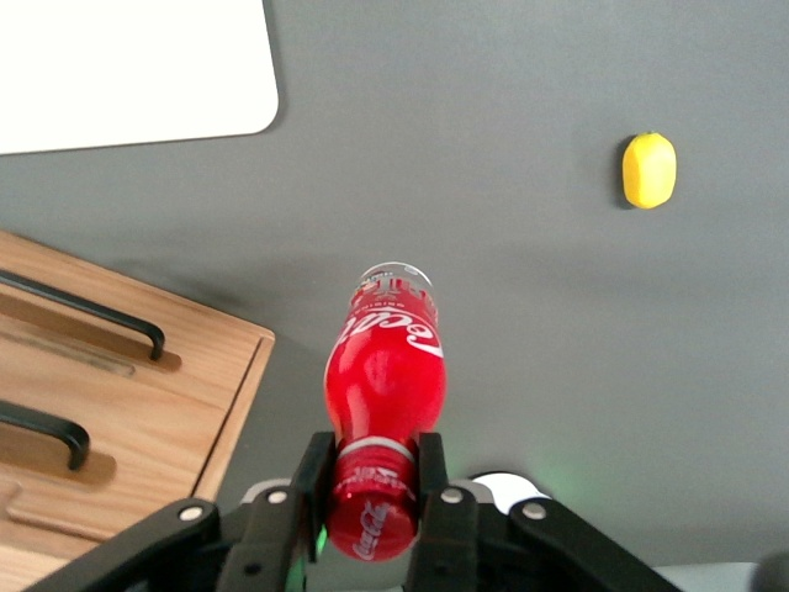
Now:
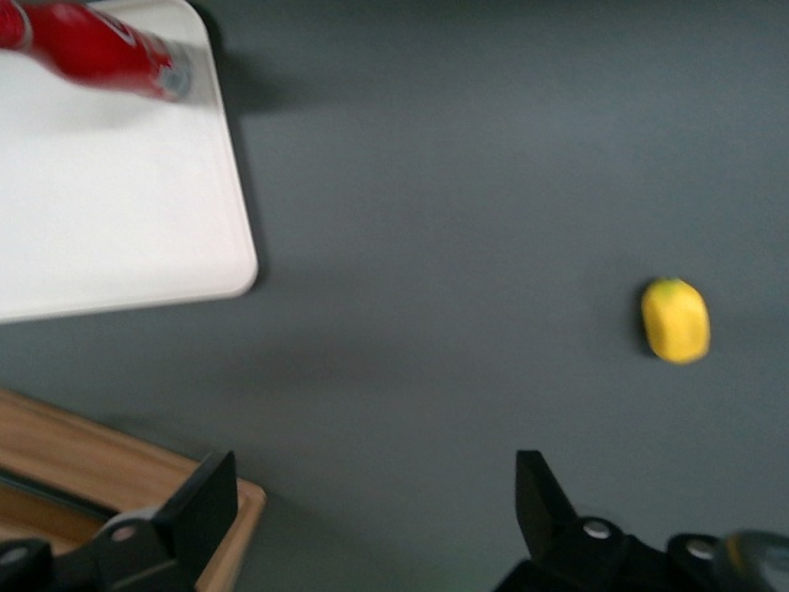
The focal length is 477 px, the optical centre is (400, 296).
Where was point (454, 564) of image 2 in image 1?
hidden
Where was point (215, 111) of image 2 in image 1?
out of view
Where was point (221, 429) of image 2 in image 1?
[233, 273]
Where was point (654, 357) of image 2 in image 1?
[624, 209]
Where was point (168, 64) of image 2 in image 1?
out of view
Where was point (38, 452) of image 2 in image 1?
[58, 284]
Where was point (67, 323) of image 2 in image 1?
[75, 160]
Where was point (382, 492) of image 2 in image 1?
hidden
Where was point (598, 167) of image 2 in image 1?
[598, 25]
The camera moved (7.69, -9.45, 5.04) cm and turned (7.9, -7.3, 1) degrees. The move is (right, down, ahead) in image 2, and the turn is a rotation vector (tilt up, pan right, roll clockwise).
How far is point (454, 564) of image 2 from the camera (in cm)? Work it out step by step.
Match in image 1: hidden, so can't triangulate
Estimated depth ~ 57.2 cm
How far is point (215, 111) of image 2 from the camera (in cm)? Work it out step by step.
Match in image 1: out of view, so can't triangulate
Estimated depth ~ 42.9 cm
